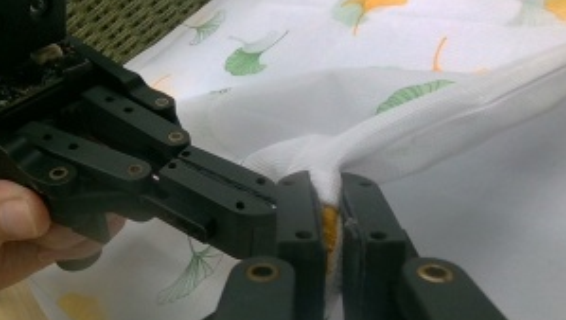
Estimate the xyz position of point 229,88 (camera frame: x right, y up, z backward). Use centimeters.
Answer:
(-4.2, 5.7, -33.3)

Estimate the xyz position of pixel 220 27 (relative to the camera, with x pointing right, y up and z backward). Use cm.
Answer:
(-6.1, 13.1, -41.4)

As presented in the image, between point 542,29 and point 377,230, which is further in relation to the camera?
point 542,29

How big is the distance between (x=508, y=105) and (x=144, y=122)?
0.483 feet

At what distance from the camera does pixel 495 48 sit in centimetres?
24.8

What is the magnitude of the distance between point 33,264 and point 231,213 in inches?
5.78

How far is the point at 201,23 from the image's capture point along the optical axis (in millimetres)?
435

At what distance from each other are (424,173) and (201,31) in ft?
0.974

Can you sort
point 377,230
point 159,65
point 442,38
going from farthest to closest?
1. point 159,65
2. point 442,38
3. point 377,230

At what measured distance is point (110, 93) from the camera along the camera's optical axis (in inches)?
7.16

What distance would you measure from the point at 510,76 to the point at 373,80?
10.9 centimetres

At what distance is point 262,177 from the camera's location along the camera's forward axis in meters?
0.156

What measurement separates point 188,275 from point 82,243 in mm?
57

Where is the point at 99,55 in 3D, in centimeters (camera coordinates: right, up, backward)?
(-8.5, 4.8, -19.3)

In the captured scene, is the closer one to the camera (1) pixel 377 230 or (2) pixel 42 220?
(1) pixel 377 230

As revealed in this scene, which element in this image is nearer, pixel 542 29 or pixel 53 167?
pixel 53 167

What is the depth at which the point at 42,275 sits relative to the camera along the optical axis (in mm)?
275

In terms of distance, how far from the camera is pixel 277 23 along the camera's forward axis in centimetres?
37.3

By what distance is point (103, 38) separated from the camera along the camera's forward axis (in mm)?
398

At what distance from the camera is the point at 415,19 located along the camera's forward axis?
29.7 cm

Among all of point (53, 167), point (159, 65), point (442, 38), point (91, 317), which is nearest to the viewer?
point (53, 167)

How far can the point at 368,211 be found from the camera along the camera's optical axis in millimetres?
89

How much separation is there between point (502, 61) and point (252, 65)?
18.6 cm
